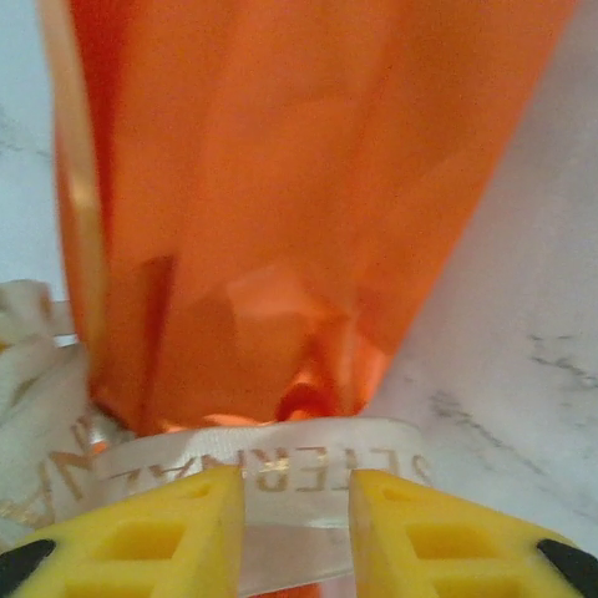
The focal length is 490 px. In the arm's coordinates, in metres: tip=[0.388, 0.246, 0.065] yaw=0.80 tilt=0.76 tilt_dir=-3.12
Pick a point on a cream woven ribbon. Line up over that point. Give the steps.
Cream woven ribbon: at (29, 474)
Going straight down, the gripper lands at: (326, 479)
Gap right in the image ≈ -0.039 m
Gap up in the image ≈ 0.004 m
Image right, in the arm's axes = (cos(yaw), sin(yaw)) = (cos(0.80), sin(0.80)) = (0.697, 0.717)
Image up, in the arm's axes = (-sin(yaw), cos(yaw)) = (-0.717, 0.697)
Move = gap right · image right + gap up · image up = -0.039 · (0.697, 0.717) + 0.004 · (-0.717, 0.697) = (-0.030, -0.025) m
Target = tip + move = (0.388, 0.246) + (-0.030, -0.025) = (0.358, 0.221) m
Length of the move = √((-0.030)² + (-0.025)²) = 0.039 m
Lined up before moving (within 0.02 m)? 0.039 ≥ 0.02, so no
